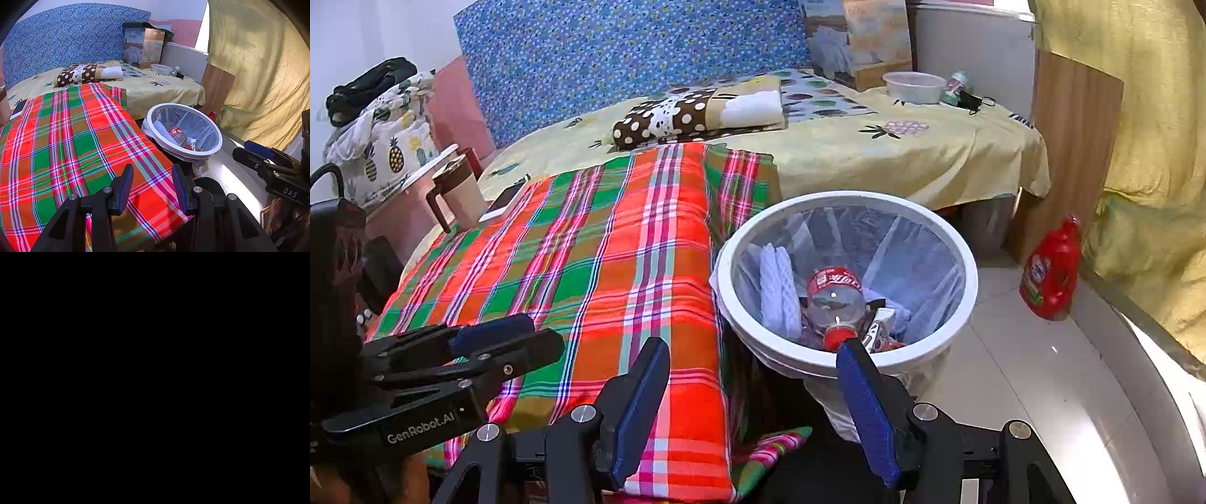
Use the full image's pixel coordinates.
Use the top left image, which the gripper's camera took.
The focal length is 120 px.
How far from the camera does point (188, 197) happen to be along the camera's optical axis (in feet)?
0.230

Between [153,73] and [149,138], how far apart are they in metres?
0.977

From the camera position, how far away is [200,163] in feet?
0.952

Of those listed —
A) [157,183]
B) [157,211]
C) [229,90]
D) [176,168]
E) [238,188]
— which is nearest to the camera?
[176,168]

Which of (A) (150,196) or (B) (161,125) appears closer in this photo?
(A) (150,196)

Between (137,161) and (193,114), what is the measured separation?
312 millimetres

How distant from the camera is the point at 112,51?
1.151 m

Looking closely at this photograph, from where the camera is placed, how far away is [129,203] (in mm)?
153

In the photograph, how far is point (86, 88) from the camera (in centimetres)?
38.4

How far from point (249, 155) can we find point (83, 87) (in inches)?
20.83

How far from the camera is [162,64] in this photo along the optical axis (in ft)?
4.285

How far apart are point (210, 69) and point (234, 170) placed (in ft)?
3.218

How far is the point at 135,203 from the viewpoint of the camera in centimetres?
15.4

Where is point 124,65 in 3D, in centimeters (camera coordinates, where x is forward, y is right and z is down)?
(117.1, -33.7, -81.7)

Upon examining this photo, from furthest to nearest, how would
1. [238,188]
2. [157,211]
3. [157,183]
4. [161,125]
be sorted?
[238,188] > [161,125] > [157,183] > [157,211]

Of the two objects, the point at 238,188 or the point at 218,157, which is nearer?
the point at 238,188

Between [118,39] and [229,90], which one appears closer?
[229,90]

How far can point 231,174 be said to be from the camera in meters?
0.876

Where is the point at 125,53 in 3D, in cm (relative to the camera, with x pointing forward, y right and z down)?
(120.4, -35.4, -102.7)

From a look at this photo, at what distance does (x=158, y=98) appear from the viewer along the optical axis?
759 mm

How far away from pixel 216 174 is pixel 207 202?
3.203ft

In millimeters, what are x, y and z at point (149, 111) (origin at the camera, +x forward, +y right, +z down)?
(355, -13, -75)

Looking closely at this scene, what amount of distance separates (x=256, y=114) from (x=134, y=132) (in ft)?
3.596
